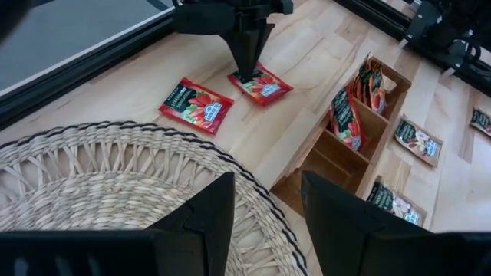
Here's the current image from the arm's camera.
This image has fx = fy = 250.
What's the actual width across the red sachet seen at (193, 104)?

7 cm

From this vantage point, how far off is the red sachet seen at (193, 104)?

31 cm

